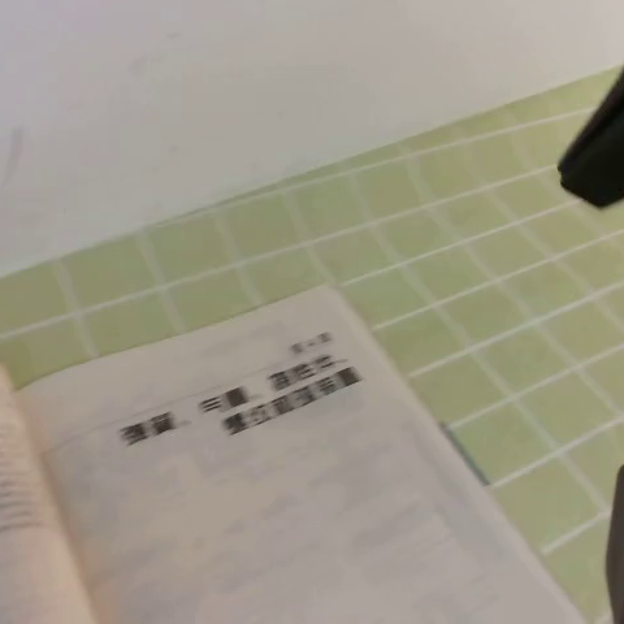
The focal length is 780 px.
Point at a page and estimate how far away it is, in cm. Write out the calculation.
Location: (248, 468)
Edges: (84, 573), (455, 452)
Size in the image = sqrt((455 - 84)**2 + (573 - 452)**2) = 390 px
Real size ~ 20.4 cm
Depth = focal length * real size / size in the image = 780 * 20.4 / 390 = 40.8 cm
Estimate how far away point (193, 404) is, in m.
0.449
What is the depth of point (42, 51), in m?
0.382
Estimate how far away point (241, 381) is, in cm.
46.3
